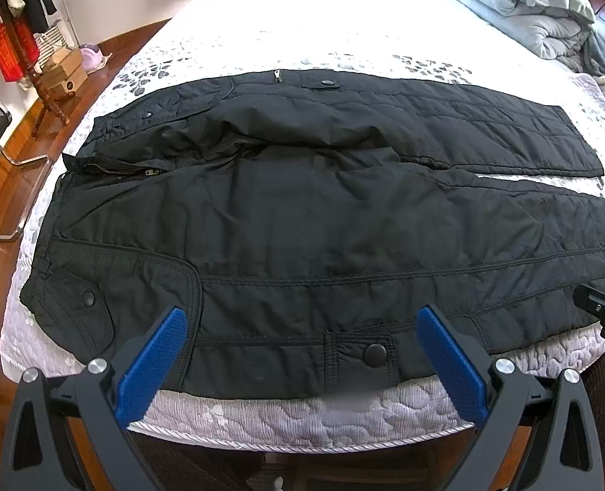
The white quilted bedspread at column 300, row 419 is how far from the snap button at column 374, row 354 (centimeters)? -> about 8.1 cm
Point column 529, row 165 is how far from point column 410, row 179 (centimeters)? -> about 19.7 cm
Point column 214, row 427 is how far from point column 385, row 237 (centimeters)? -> about 21.3 cm
